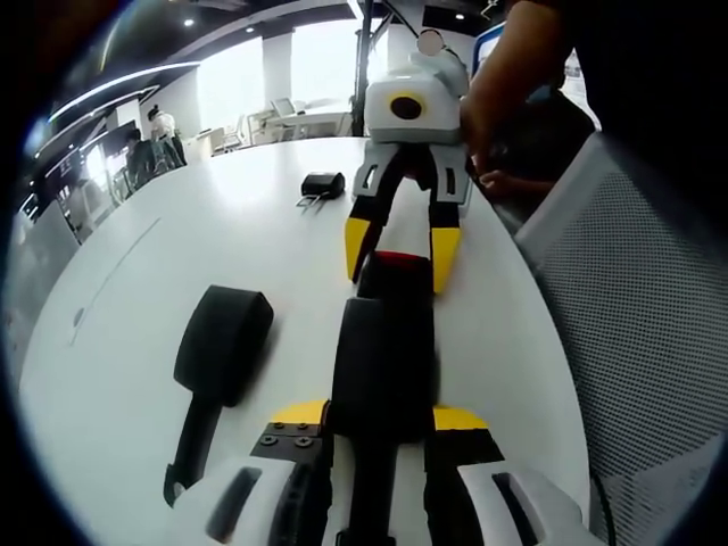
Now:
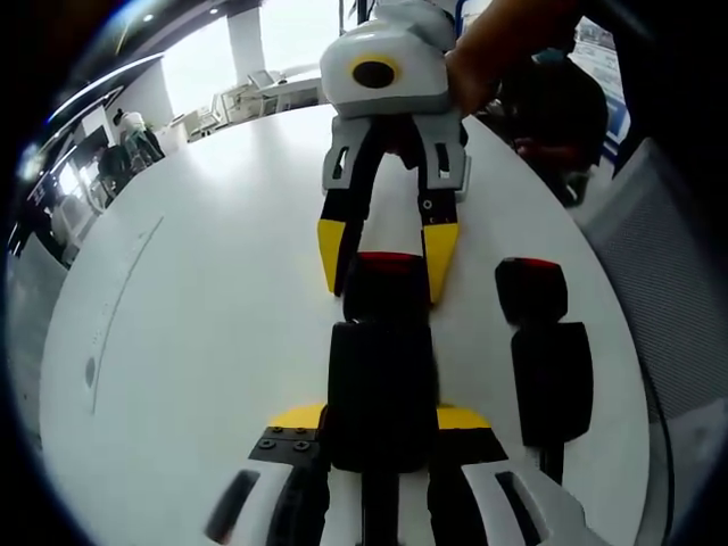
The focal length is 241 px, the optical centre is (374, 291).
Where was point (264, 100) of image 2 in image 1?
[283, 128]
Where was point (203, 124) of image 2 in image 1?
[227, 142]
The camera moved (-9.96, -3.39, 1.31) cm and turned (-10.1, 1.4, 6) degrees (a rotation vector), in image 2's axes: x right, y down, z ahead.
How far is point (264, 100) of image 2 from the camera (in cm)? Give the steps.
In image 1: (283, 128)
Lens distortion: too large to triangulate
Estimated depth ≈ 159.7 cm
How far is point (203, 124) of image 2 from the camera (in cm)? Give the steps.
In image 1: (227, 142)
Lens distortion: too large to triangulate
Estimated depth ≈ 267.6 cm
